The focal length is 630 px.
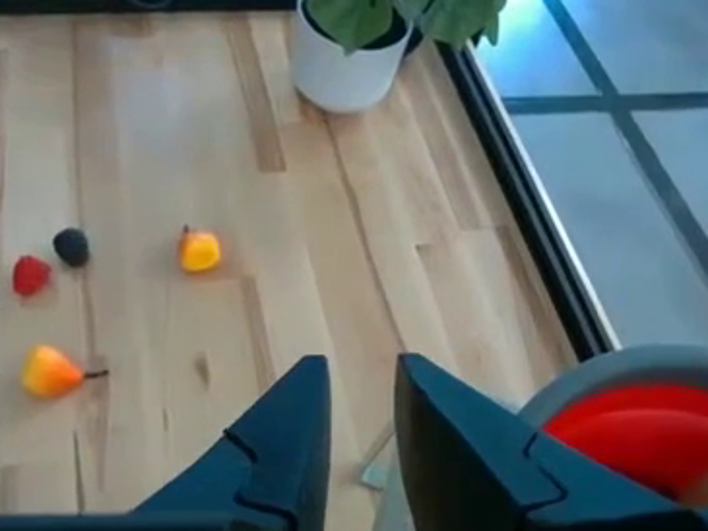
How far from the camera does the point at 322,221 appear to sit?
50.1 centimetres

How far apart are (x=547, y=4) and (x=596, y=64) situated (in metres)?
0.303

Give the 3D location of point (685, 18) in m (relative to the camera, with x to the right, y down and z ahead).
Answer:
(1.195, -0.893, 2.367)

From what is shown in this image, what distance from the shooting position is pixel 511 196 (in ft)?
1.806

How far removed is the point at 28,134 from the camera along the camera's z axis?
0.487 meters

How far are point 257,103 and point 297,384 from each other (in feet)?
1.622

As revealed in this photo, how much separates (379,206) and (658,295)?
53.48 inches

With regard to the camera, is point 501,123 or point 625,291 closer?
point 501,123

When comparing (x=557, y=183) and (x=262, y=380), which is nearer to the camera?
(x=262, y=380)

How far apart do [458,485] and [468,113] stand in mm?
560

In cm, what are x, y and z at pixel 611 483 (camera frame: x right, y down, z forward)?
(2.6, 2.2, 6.5)

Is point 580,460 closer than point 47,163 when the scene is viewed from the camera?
Yes

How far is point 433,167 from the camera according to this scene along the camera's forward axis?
0.557 metres

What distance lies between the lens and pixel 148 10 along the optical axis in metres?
0.587

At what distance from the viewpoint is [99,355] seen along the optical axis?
1.330ft

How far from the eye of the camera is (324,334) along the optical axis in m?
0.450

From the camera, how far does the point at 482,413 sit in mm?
81

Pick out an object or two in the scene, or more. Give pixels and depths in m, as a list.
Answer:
- red bowl (668, 429): 0.254 m
